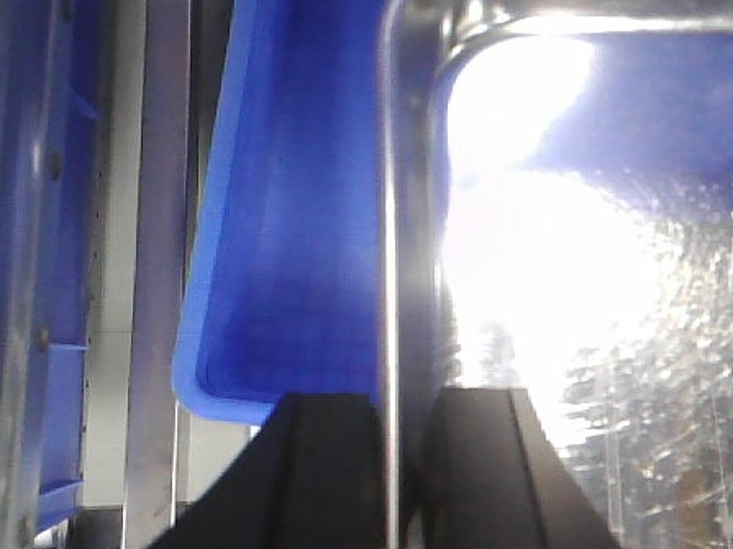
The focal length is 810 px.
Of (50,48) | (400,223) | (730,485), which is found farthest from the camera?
(50,48)

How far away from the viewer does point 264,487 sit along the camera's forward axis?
0.091m

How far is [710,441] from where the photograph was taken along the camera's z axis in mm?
166

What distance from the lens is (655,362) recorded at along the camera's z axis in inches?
6.54

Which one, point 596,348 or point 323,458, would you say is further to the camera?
point 596,348

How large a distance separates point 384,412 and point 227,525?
0.100 feet

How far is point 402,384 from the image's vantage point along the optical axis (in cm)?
11.3

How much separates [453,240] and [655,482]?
63 mm

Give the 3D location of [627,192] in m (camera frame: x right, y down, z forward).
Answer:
(0.057, -0.018, 0.175)

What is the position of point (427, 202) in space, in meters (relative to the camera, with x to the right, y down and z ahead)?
(0.011, -0.013, 0.145)

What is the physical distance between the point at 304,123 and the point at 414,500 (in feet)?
2.032

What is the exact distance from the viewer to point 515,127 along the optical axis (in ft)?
0.524

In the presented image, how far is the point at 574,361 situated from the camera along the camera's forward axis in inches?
6.48

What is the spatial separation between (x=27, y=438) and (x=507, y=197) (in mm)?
165

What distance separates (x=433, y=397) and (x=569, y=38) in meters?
0.075

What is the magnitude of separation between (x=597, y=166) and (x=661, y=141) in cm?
1.4

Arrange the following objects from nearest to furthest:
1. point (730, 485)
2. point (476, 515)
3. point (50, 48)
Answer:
point (476, 515), point (730, 485), point (50, 48)

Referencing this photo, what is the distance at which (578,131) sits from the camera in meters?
0.164

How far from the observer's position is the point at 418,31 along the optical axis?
0.139 m

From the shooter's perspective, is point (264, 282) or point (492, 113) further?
point (264, 282)

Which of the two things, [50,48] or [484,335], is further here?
[50,48]

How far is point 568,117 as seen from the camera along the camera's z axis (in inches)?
6.27

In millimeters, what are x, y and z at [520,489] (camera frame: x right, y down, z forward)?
(17, 23, 91)
